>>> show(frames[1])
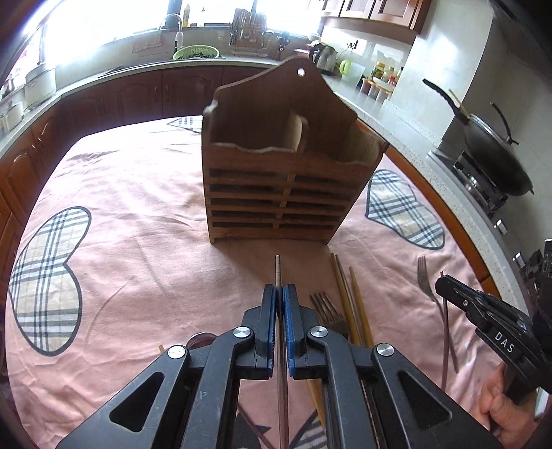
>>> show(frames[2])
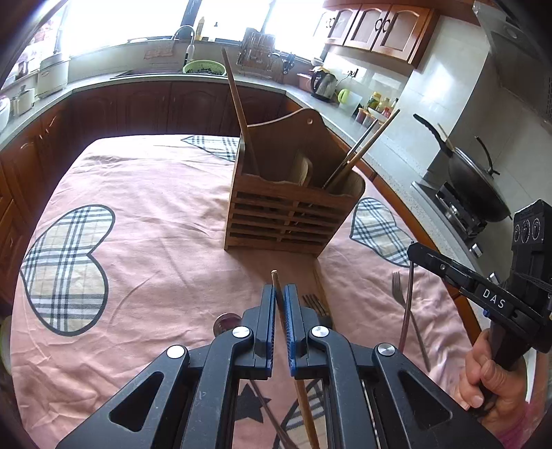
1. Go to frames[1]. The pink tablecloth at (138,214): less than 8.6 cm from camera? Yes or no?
No
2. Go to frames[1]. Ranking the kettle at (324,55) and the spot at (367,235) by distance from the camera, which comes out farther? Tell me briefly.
the kettle at (324,55)
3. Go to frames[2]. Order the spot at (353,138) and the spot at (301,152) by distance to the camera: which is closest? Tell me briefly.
The spot at (301,152) sits closer.
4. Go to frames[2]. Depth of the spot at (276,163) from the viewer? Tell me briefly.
Roughly 24.6 cm from the viewpoint.
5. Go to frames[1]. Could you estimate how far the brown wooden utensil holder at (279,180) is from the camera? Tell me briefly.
That's 15.3 cm.
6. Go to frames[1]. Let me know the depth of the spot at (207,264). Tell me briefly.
Roughly 18.7 cm.
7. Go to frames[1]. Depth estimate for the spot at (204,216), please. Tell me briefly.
It's roughly 21.9 cm from the lens.
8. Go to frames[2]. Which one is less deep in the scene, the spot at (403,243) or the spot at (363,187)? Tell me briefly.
It's the spot at (363,187).
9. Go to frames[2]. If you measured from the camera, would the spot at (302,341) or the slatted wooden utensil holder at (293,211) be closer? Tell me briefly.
The spot at (302,341) is closer.
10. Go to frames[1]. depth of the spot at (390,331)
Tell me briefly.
Depth: 17.5 cm.
